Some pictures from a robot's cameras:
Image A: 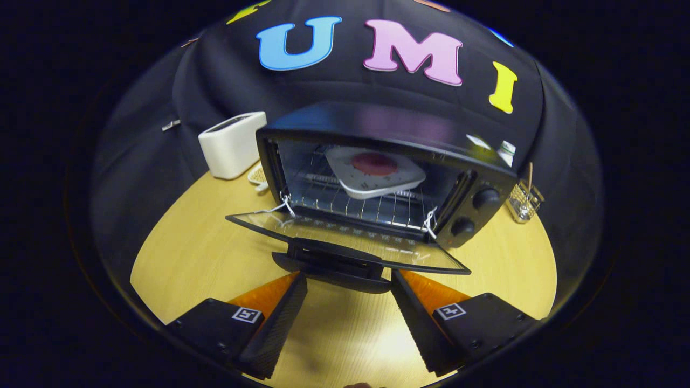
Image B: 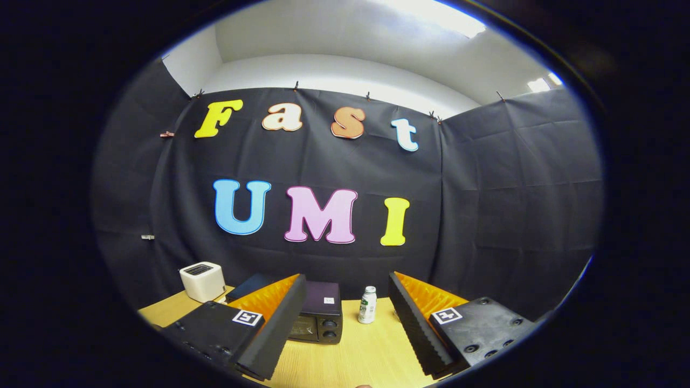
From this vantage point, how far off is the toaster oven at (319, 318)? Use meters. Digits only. 0.369
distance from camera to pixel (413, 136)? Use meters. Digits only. 1.223
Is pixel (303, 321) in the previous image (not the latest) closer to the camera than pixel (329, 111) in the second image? yep
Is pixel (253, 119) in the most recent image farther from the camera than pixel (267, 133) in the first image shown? yep
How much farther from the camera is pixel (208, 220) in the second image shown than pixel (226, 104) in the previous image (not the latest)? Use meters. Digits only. 0.241
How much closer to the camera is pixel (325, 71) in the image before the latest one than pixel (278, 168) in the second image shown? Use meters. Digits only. 0.453
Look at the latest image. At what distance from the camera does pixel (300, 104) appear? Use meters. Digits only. 1.027
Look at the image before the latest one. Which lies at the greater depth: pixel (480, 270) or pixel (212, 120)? pixel (212, 120)
